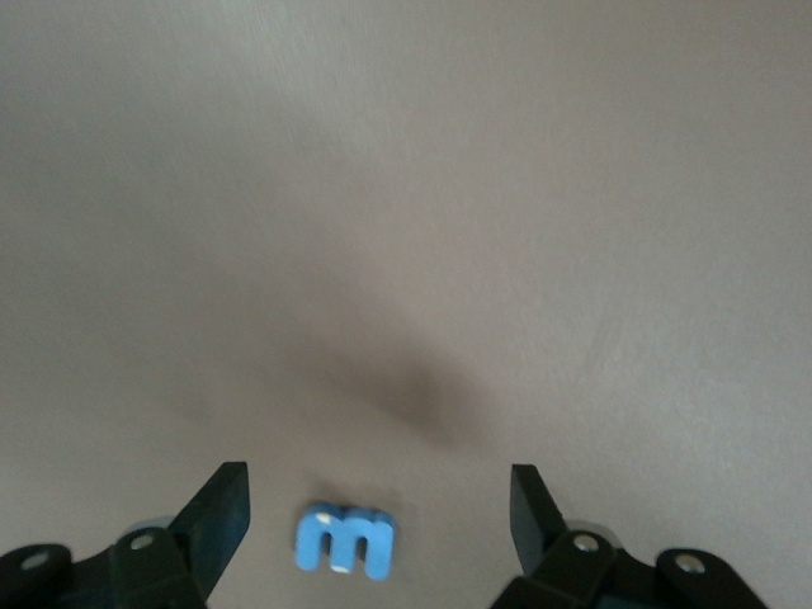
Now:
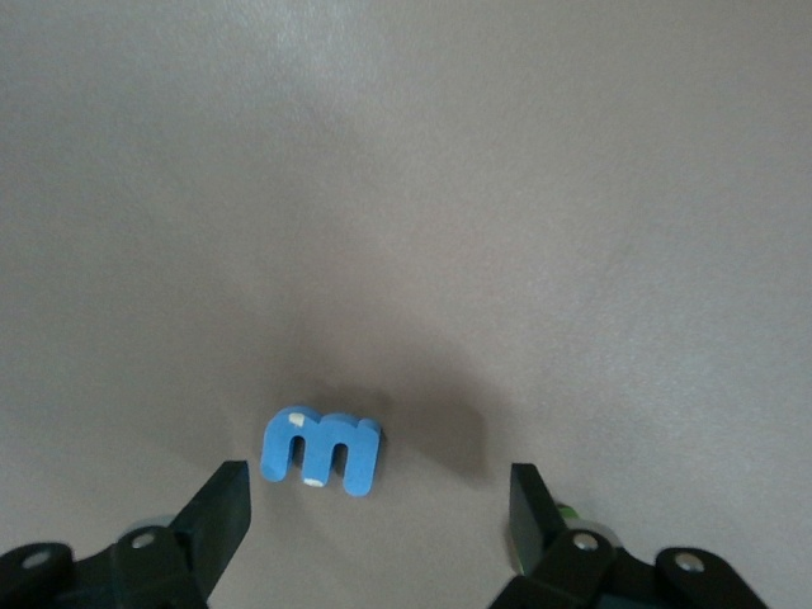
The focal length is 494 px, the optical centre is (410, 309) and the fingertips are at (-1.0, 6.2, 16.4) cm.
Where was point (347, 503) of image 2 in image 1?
[368, 587]
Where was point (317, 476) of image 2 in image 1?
[343, 564]
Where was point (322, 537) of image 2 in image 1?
out of view
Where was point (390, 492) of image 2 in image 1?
[404, 574]
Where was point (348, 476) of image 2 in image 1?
[369, 564]
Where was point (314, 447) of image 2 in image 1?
[339, 541]
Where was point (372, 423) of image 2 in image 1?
[387, 517]
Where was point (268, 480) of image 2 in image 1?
[303, 568]
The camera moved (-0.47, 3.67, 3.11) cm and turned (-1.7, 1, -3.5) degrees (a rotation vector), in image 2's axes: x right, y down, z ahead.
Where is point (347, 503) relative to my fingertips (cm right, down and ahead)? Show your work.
Match in image 1: (368, 587)
Lens distortion: small
Corrected for the turn = (368, 587) rotated by (1.7, -1, 3.5) degrees = (344, 565)
Shift in y = 565 - 503 = 62 px
Pixels from centre = 565 - 309 = 256 px
Depth = (focal length · move down - pixels from centre · move ahead) / shift = (494 · 3.67 - 256 · 3.11) / 62 = (1812.98 - 796.16) / 62 = 1016.82 / 62 = 16.4 cm
Right of the camera = (x - centre x) · depth / focal length = (347 - 410) · 16.4 / 494 = -2.1 cm
Down from the camera = (y - centre y) · depth / focal length = (503 - 309) · 16.4 / 494 = 6.4 cm
Offset = (right, down, depth) - fingertips = (-2.1, 6.4, 16.4) - (-1.0, 6.2, 16.4) = (-1.1, 0.2, 0.0) cm
Between the fingers? yes
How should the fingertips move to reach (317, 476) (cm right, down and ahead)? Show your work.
Match in image 1: (343, 564)
Lens distortion: small
Corrected for the turn = (343, 564) rotated by (1.7, -1, 3.5) degrees = (320, 542)
Shift in y = 542 - 476 = 66 px
Pixels from centre = 542 - 309 = 233 px
Depth = (focal length · move down - pixels from centre · move ahead) / shift = (494 · 3.67 - 233 · 3.11) / 66 = (1812.98 - 724.63) / 66 = 1088.35 / 66 = 16.5 cm
Right of the camera = (x - centre x) · depth / focal length = (317 - 410) · 16.5 / 494 = -3.1 cm
Down from the camera = (y - centre y) · depth / focal length = (476 - 309) · 16.5 / 494 = 5.6 cm
Offset = (right, down, depth) - fingertips = (-3.1, 5.6, 16.5) - (-1.0, 6.2, 16.4) = (-2.1, -0.6, 0.1) cm
Between the fingers? maybe
